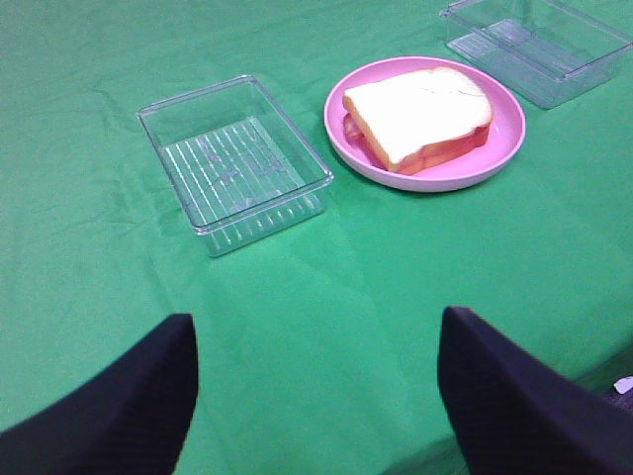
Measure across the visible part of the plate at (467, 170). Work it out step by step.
Physical span ~ 20.8 cm
Opposite edges: (324, 124), (525, 124)
Span in pixels = 525 - 324 = 201 px
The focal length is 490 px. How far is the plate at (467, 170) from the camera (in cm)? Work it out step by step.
Depth = focal length * physical span / span in pixels = 490 * 20.8 / 201 = 50.7 cm
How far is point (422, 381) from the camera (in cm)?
36.6
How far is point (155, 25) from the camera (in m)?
0.72
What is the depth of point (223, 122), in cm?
56.5
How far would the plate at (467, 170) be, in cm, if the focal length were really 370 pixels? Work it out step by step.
Depth = focal length * physical span / span in pixels = 370 * 20.8 / 201 = 38.3 cm
